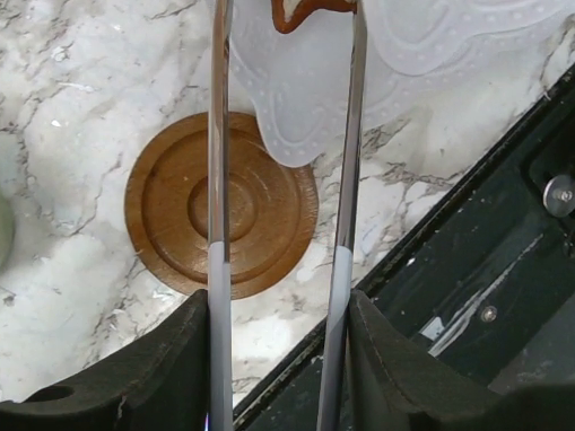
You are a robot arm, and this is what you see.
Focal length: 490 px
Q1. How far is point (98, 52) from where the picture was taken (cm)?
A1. 26.1 centimetres

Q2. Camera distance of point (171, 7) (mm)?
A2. 265 millimetres

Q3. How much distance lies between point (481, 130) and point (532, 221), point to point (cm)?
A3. 7.8 centimetres

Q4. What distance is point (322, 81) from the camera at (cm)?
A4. 28.3 centimetres

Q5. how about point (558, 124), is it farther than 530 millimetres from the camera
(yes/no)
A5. no

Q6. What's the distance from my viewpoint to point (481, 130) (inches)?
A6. 12.6 inches

